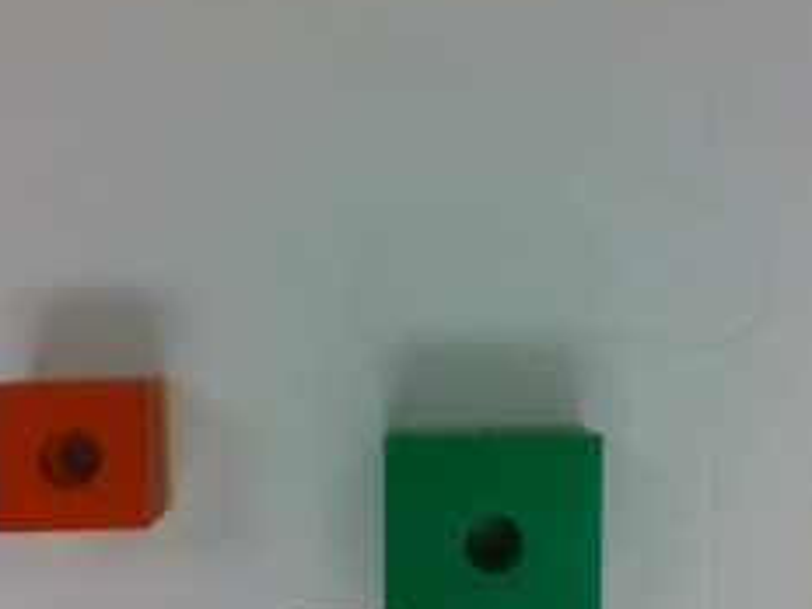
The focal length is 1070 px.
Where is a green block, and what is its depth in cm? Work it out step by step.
Location: (491, 512)
Endpoints: (386, 540), (600, 540)
Size in the image = 600 - 386 = 214 px
True size ≈ 5.4 cm
Depth = focal length * true size / size in the image = 1070 * 5.4 / 214 = 27.0 cm
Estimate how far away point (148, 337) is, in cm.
29.4
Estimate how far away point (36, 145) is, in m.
0.291
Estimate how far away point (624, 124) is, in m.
0.298
